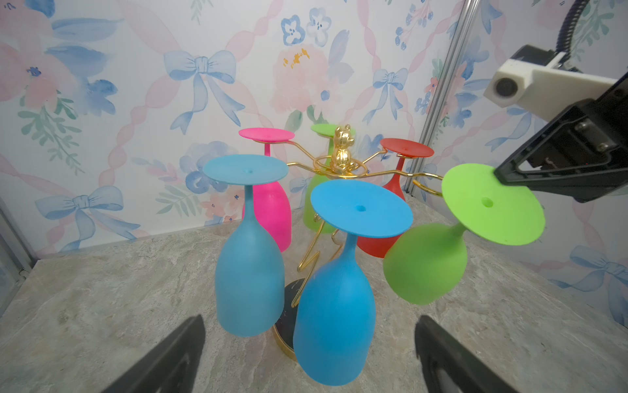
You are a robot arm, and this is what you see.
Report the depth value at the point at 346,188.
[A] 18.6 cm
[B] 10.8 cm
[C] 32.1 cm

[A]

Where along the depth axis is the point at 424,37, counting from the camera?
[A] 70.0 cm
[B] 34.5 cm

[A]

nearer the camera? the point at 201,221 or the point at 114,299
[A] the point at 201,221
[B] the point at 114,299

[B]

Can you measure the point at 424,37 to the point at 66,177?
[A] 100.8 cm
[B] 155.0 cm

[A]

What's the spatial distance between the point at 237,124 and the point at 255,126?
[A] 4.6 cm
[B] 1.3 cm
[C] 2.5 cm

[A]

